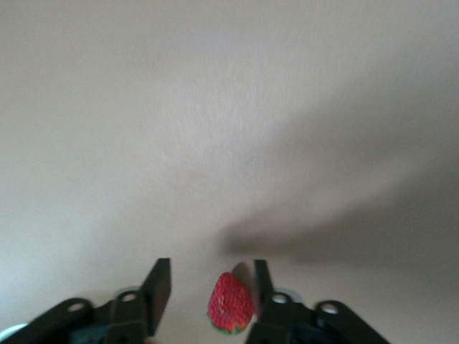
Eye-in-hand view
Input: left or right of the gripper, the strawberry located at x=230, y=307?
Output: right
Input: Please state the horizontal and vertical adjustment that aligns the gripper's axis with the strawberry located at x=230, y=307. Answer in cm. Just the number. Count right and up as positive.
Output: [1.0, -2.6]
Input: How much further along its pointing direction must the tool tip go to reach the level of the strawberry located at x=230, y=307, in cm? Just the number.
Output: 0.6
